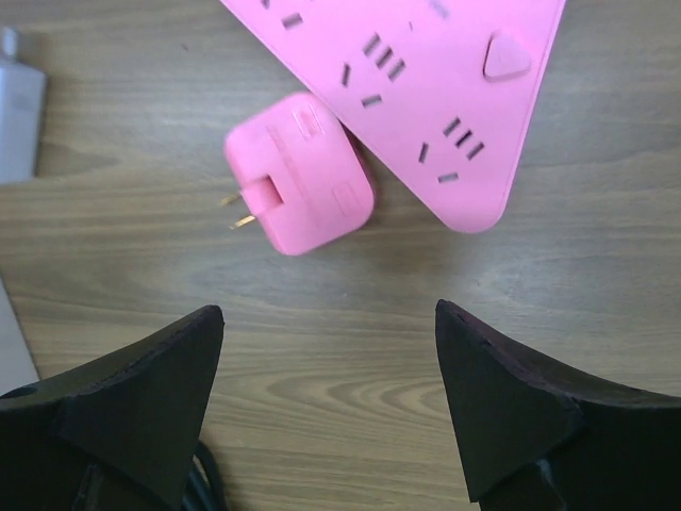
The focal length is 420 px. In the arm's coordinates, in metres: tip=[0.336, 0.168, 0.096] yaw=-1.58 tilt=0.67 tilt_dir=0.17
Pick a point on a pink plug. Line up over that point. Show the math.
Pink plug: at (292, 157)
Spot straight below the gripper: (352, 267)
Gap right in the image: about -0.024 m
Gap up in the image: about 0.056 m
Image right, in the arm's axes = (cos(yaw), sin(yaw)) = (cos(-1.58), sin(-1.58)) = (-0.009, -1.000)
Image up, in the arm's axes = (-sin(yaw), cos(yaw)) = (1.000, -0.009)
Move = gap right * image right + gap up * image up = -0.024 * (-0.009, -1.000) + 0.056 * (1.000, -0.009) = (0.056, 0.023) m
Goal = tip + move = (0.336, 0.168) + (0.056, 0.023) = (0.392, 0.191) m
Distance to move = sqrt(0.056^2 + 0.023^2) = 0.061 m
Lined up already (within 0.02 m)? 0.061 >= 0.02, so no
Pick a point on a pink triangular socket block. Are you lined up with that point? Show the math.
Pink triangular socket block: at (509, 61)
Spot straight below the gripper: (352, 267)
Gap right in the image: about 0.061 m
Gap up in the image: about 0.087 m
Image right, in the arm's axes = (cos(yaw), sin(yaw)) = (cos(-1.58), sin(-1.58)) = (-0.009, -1.000)
Image up, in the arm's axes = (-sin(yaw), cos(yaw)) = (1.000, -0.009)
Move = gap right * image right + gap up * image up = 0.061 * (-0.009, -1.000) + 0.087 * (1.000, -0.009) = (0.086, -0.062) m
Goal = tip + move = (0.336, 0.168) + (0.086, -0.062) = (0.422, 0.106) m
Distance to move = sqrt(0.086^2 + (-0.062)^2) = 0.106 m
Lined up (within 0.02 m)? 0.106 >= 0.02, so no
